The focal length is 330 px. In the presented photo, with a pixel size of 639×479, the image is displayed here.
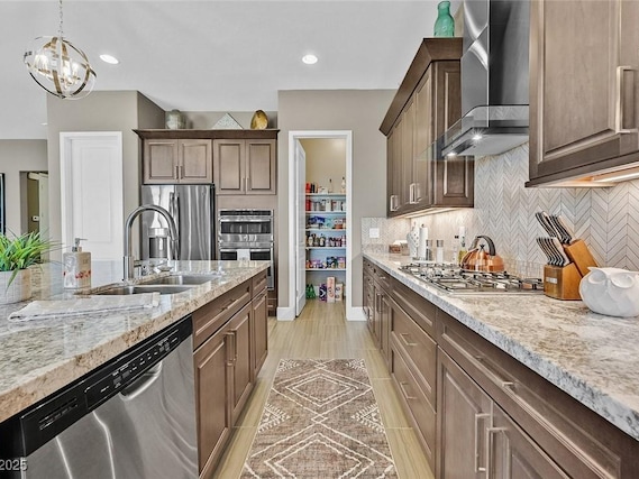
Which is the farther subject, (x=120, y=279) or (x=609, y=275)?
(x=120, y=279)

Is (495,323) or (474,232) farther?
(474,232)

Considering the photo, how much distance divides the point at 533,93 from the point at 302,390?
2.25 meters

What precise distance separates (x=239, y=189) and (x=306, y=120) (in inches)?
50.8

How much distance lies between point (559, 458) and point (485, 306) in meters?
0.52

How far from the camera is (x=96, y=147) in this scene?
180 inches

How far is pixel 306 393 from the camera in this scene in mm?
2410

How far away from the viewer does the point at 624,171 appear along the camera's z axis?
1.04 meters

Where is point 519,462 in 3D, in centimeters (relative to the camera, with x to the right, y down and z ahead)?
(48, 54, 80)

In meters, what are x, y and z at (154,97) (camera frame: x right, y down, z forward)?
(-2.28, -1.98, 4.64)

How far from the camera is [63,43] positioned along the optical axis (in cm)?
230

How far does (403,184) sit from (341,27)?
5.11 feet

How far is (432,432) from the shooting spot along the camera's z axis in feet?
4.72

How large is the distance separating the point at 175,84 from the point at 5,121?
3.83 meters

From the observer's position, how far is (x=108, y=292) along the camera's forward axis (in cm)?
150

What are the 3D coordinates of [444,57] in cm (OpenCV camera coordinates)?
(88, -128, 232)

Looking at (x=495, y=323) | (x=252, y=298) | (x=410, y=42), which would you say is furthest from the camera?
(x=410, y=42)

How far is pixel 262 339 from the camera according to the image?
8.57 feet

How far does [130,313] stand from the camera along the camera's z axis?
102 centimetres

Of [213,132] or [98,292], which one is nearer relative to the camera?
[98,292]

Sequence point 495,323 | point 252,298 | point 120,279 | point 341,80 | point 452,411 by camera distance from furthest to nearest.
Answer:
point 341,80 > point 252,298 > point 120,279 > point 452,411 > point 495,323

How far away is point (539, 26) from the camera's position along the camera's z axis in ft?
3.94

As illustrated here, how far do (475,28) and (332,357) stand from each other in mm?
2746
